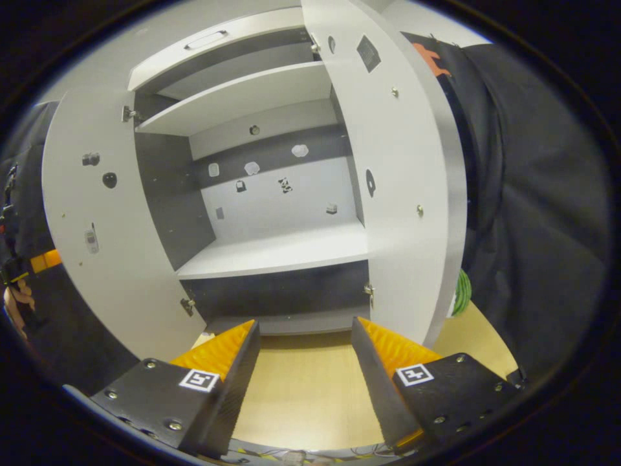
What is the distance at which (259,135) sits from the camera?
12.81 inches

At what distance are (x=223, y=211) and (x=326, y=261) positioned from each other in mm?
262

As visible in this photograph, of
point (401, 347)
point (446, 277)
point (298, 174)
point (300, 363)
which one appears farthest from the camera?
point (298, 174)

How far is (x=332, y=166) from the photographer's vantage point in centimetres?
35.6

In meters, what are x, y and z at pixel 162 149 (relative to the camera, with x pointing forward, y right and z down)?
(0.252, -0.249, -0.165)

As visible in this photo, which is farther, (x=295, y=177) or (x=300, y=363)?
(x=295, y=177)

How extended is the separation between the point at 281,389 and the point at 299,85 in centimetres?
50.1

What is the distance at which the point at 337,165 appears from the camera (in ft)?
1.17

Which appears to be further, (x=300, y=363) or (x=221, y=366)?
(x=300, y=363)

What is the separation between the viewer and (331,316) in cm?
26.1

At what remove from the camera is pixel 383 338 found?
102 millimetres

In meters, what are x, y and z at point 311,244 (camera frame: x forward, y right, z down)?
(0.279, 0.001, 0.019)

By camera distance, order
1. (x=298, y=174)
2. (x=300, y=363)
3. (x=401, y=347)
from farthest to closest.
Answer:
(x=298, y=174)
(x=300, y=363)
(x=401, y=347)

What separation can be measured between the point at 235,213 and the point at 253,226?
0.05m

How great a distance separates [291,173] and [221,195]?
0.475 ft

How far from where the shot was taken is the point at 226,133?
320mm

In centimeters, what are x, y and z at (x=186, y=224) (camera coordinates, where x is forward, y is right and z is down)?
(31.3, -21.7, -1.7)

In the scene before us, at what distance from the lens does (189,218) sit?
32.3 cm

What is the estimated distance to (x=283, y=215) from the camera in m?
0.39

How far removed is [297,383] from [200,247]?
1.034ft

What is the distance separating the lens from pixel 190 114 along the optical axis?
0.22 m

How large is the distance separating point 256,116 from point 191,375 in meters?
0.41
